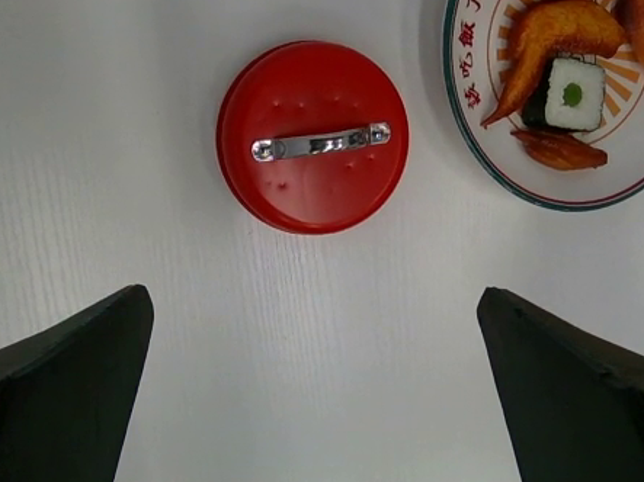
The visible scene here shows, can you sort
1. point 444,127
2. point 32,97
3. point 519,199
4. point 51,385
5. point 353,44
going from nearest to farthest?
1. point 51,385
2. point 32,97
3. point 353,44
4. point 444,127
5. point 519,199

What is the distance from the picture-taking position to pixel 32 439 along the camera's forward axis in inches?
3.50

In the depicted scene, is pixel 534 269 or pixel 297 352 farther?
pixel 534 269

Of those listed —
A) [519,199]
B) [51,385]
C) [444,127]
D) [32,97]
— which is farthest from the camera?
[519,199]

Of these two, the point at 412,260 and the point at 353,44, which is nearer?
the point at 353,44

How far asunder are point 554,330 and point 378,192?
220 millimetres

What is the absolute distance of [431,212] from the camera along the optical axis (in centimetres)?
35.7

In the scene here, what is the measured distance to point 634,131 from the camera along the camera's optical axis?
1.231 ft

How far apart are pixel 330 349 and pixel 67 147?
0.630 ft

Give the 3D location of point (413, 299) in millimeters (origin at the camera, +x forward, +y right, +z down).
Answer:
(366, 59, 38)

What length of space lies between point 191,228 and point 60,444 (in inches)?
8.98

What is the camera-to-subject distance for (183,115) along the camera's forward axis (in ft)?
1.01

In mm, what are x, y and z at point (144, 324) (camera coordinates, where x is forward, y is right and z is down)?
(144, -45, 21)

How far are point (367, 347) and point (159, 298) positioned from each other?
0.436 ft

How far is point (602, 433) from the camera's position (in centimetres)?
8.7

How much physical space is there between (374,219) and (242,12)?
0.464ft

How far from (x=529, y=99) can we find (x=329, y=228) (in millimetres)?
148

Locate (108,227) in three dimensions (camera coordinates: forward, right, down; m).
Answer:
(0.309, -0.116, -0.008)

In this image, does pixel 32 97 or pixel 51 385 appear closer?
pixel 51 385

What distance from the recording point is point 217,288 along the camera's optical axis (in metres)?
0.33

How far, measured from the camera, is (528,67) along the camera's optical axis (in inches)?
13.06

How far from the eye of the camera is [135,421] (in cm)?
33.5

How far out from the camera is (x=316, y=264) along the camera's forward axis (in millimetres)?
344
